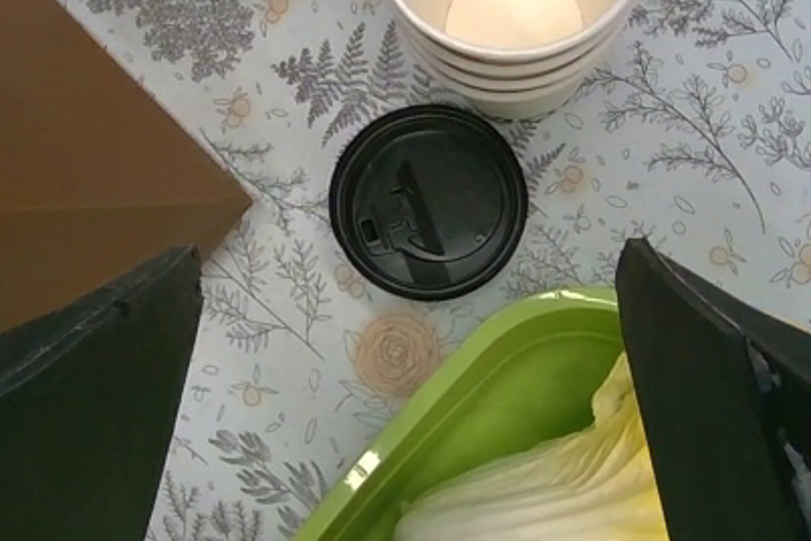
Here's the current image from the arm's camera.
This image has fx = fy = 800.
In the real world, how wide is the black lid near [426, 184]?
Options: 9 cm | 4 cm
9 cm

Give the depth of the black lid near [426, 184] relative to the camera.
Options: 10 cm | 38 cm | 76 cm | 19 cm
38 cm

